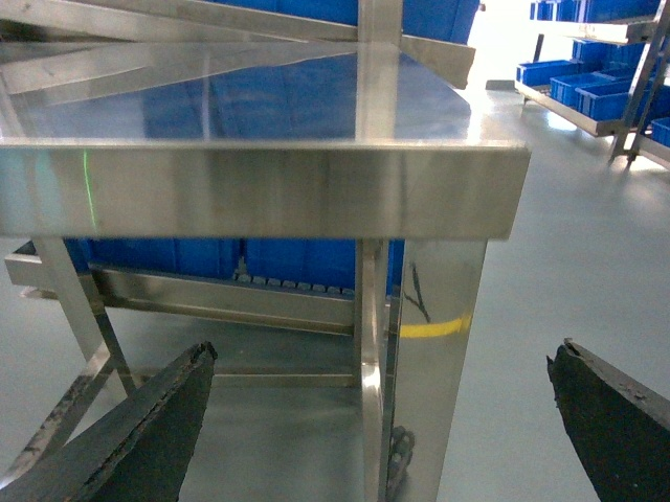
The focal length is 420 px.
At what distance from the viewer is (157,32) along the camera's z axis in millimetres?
659

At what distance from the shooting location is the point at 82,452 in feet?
0.225

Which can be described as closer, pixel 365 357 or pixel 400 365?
pixel 400 365

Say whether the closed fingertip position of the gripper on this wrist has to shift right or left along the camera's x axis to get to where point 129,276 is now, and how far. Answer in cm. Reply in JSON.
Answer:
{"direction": "left", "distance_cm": 47.3}

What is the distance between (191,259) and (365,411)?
0.512 metres

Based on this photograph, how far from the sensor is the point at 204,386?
9.9cm

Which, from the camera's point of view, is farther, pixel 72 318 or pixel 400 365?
pixel 72 318

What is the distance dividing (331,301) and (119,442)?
881 mm

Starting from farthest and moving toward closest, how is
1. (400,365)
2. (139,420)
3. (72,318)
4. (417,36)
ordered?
(72,318) > (417,36) > (400,365) > (139,420)

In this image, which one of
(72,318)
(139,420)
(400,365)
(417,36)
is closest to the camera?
(139,420)

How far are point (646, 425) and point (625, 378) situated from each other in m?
0.012

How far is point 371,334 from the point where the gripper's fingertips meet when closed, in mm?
768

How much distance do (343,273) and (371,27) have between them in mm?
521

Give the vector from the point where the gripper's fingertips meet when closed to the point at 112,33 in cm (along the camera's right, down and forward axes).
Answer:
(-36.8, -38.0, 55.8)

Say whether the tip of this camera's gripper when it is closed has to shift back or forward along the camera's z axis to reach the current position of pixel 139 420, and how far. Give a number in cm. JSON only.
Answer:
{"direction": "back", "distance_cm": 2.6}

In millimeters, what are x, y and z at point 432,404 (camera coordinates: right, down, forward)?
(57, 90, 262)

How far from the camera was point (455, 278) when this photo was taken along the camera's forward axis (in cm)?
21.8

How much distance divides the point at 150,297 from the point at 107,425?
96.5 cm

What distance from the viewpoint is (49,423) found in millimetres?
749

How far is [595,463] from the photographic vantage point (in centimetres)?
8.6

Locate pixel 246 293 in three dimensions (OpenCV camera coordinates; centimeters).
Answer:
(-21.1, 7.4, 93.9)

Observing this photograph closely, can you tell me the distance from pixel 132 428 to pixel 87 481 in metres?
0.011

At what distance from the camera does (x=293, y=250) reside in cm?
95.0

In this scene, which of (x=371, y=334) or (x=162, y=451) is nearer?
(x=162, y=451)

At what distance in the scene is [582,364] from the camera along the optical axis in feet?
0.284

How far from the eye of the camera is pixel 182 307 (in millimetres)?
969

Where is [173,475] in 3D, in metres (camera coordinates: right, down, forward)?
(-0.034, 0.044, 0.085)
